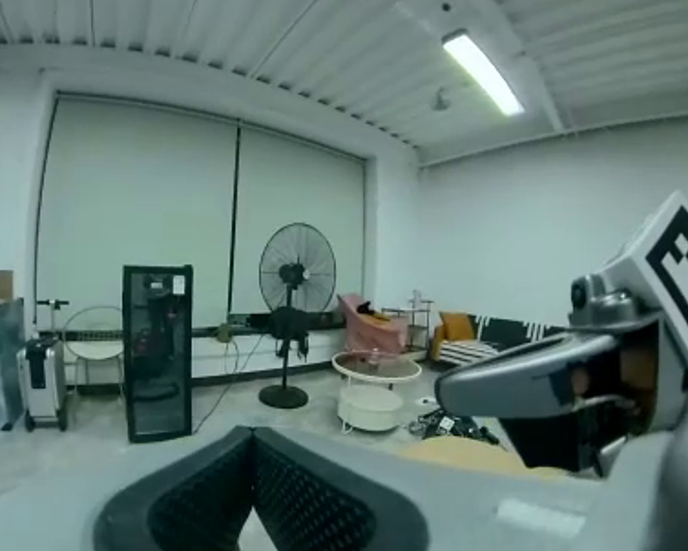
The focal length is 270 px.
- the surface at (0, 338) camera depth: 72.4 cm
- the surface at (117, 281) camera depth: 174.7 cm
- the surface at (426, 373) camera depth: 319.1 cm
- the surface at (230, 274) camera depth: 247.8 cm
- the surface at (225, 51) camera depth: 186.7 cm
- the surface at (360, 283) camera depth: 367.9 cm
